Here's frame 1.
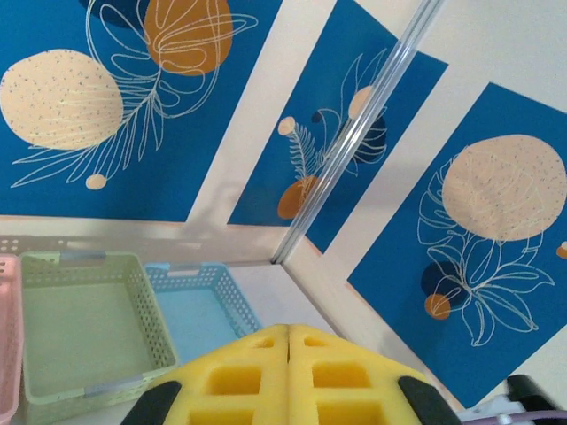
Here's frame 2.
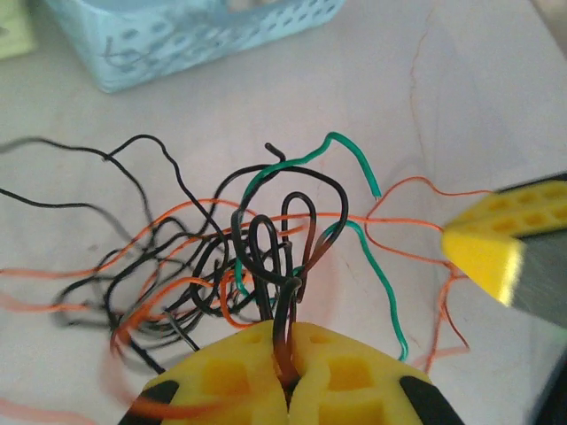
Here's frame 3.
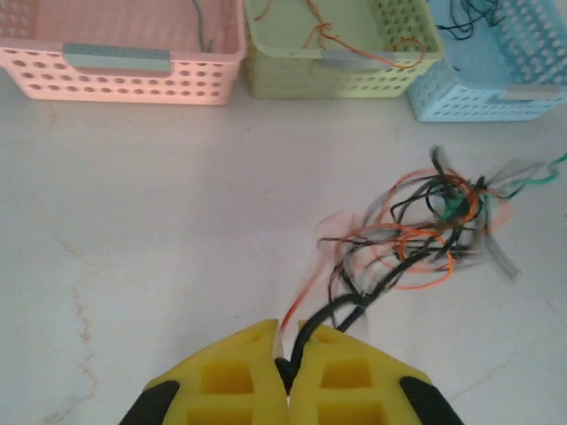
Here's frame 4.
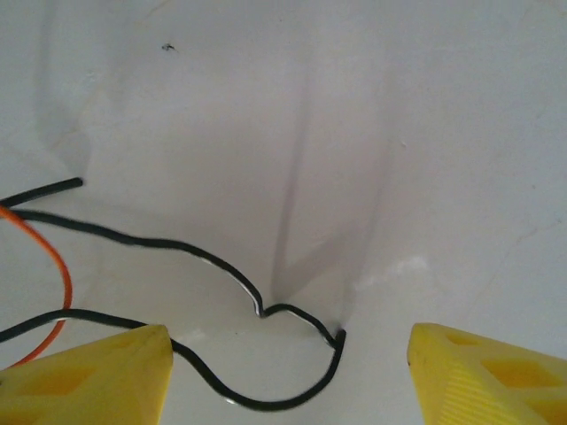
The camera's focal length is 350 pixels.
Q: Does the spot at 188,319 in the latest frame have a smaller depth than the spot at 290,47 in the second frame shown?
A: yes
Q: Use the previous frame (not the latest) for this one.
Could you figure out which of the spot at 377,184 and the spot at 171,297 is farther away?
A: spot at 377,184
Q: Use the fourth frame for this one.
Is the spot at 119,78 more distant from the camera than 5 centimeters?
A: yes
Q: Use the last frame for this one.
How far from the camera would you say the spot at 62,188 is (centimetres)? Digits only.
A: 10.1
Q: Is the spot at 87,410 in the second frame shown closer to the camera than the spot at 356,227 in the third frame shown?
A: yes
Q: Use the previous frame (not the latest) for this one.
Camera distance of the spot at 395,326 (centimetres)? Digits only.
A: 33.9
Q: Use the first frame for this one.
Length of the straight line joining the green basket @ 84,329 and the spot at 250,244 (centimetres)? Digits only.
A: 52.2
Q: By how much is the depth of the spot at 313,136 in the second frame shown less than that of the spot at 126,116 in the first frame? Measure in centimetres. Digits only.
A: 36.5
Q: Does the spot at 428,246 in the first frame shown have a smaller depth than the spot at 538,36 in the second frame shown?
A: no
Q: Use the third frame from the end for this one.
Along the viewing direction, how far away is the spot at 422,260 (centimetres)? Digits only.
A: 27.3
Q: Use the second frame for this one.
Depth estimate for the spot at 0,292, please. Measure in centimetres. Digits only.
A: 16.5
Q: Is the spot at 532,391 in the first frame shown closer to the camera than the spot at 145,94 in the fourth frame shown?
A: no
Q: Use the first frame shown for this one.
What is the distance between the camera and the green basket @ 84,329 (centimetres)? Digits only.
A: 63.4
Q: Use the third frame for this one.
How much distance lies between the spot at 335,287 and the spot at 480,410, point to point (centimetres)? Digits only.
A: 18.2
